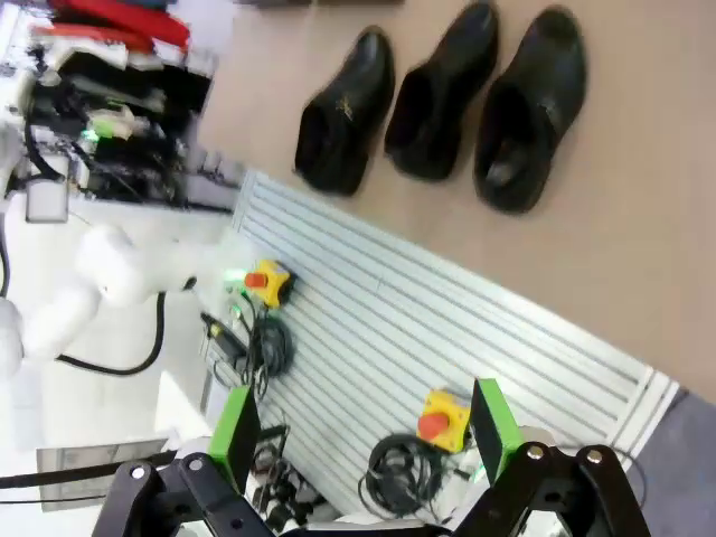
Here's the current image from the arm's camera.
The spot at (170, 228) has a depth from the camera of 145 centimeters.
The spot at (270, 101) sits 76 centimeters from the camera.
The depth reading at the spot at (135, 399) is 195 centimeters.
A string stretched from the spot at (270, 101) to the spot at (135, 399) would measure 189 centimeters.
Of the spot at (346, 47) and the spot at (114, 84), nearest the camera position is the spot at (346, 47).
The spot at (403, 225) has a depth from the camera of 57 centimeters.
